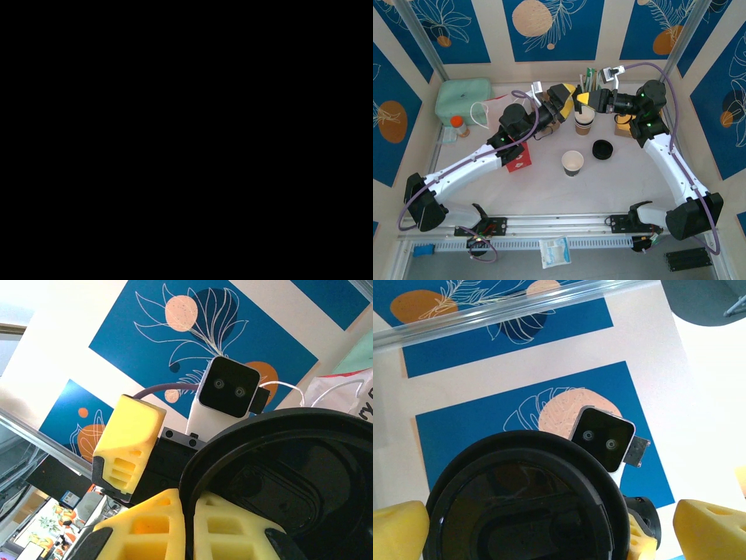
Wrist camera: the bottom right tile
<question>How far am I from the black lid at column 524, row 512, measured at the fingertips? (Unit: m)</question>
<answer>0.013 m</answer>
